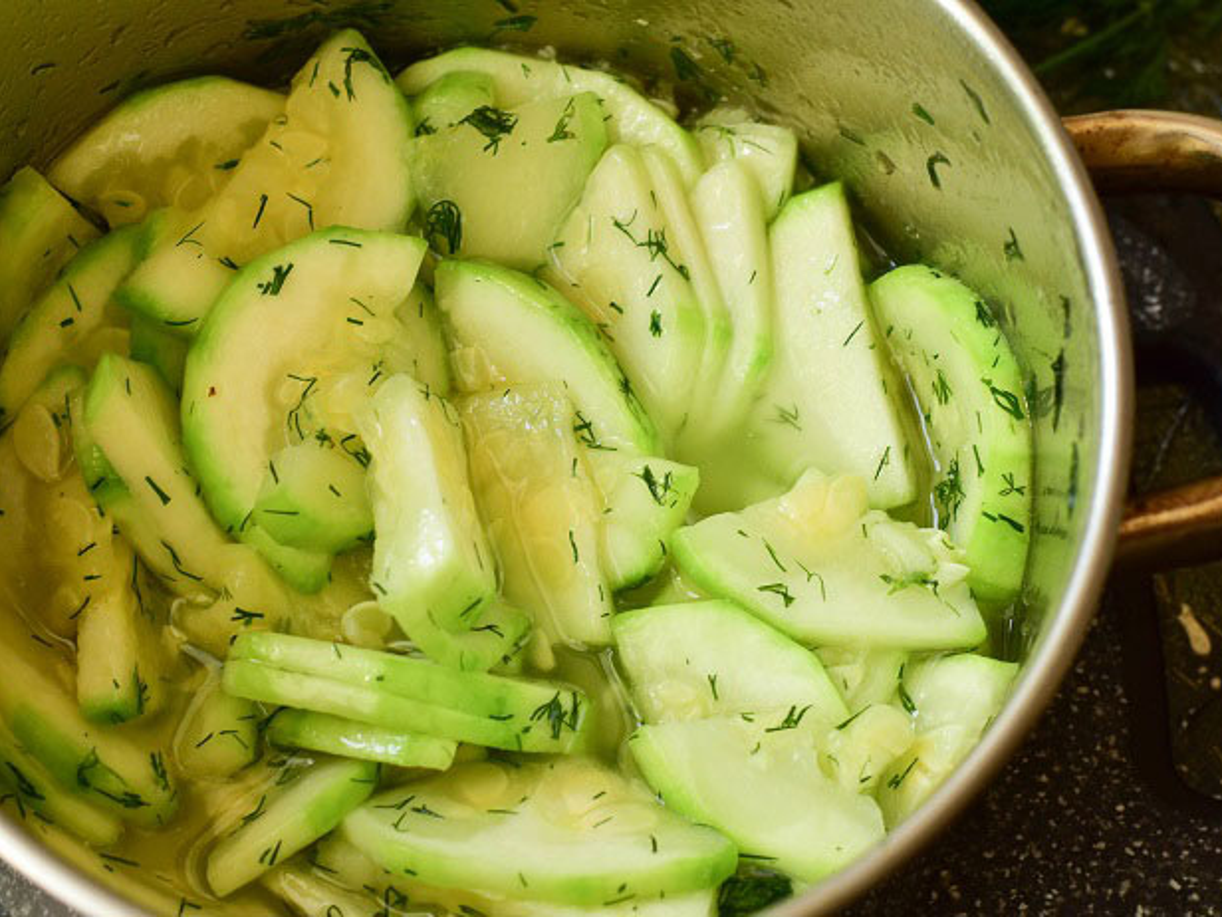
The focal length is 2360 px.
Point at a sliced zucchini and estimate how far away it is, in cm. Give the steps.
Location: (540, 834)
Edge pixels: (346, 818), (734, 850)
Size in the image = √((734 − 346)² + (850 − 818)²) = 389 px
True size ≈ 6.3 cm
Distance from the camera = focal length × true size ÷ size in the image = 2360 × 6.3 ÷ 389 = 38.2 cm
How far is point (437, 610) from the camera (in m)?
0.39
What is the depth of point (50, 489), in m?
0.41
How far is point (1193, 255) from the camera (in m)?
0.47
